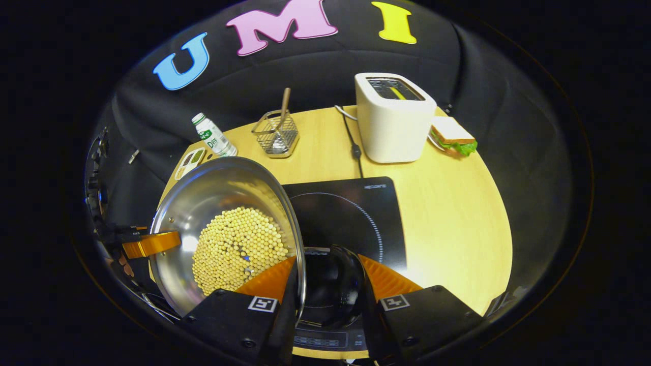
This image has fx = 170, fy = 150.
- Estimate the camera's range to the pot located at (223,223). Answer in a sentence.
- The camera sees the pot located at (223,223) at a depth of 7.9 in.
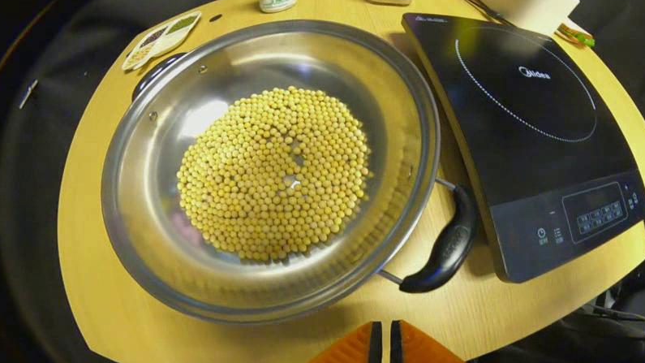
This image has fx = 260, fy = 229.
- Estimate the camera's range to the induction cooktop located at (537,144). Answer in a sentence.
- The camera sees the induction cooktop located at (537,144) at a depth of 6.7 in.
